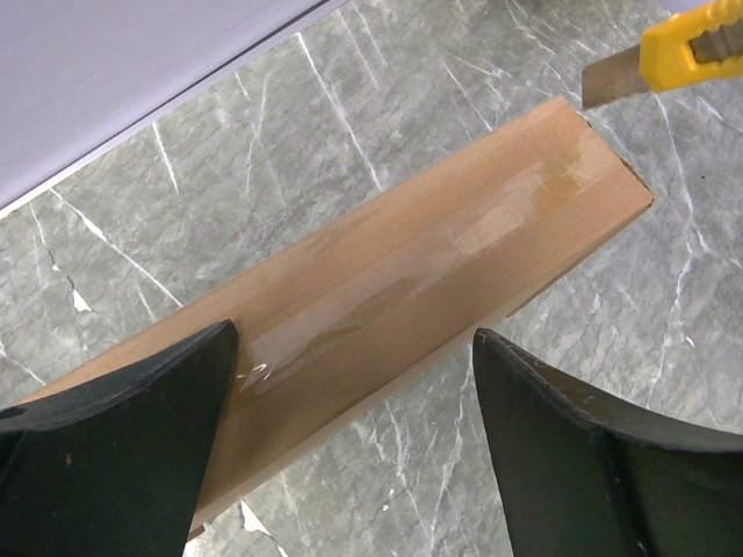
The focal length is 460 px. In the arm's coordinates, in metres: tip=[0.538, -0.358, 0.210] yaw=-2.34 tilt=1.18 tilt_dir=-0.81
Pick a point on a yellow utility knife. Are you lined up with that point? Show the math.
Yellow utility knife: at (694, 46)
Where the gripper would land, going straight down: (350, 338)
Error right in the picture ≈ 0.100 m
Error up in the picture ≈ 0.085 m
Picture right, in the arm's axes = (cos(yaw), sin(yaw)) = (cos(-2.34), sin(-2.34)) = (-0.696, -0.718)
Picture up, in the arm's axes = (-sin(yaw), cos(yaw)) = (0.718, -0.696)
Move = error right × picture right + error up × picture up = 0.100 × (-0.696, -0.718) + 0.085 × (0.718, -0.696) = (-0.009, -0.131) m
Target = tip + move = (0.538, -0.358) + (-0.009, -0.131) = (0.529, -0.489) m
Distance to move = √((-0.009)² + (-0.131)²) = 0.131 m
Lined up (within 0.02 m)? 0.131 ≥ 0.02, so no
